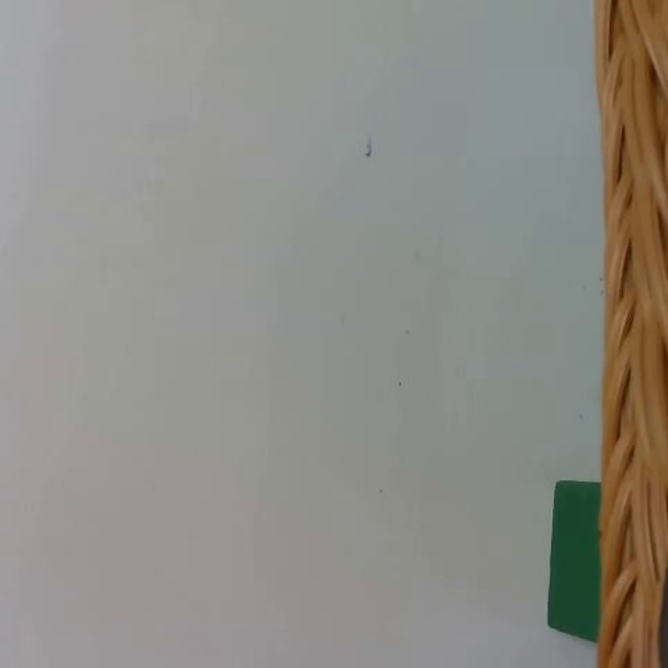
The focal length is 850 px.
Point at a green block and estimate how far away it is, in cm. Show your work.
Position in the image: (572, 555)
Edge pixels: (574, 480), (574, 636)
Apparent size = 636 - 480 = 156 px
True size ~ 4.9 cm
Depth = focal length * true size / apparent size = 850 * 4.9 / 156 = 26.7 cm
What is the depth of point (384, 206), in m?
0.291
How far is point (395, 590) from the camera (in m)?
0.272
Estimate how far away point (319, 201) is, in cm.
27.9
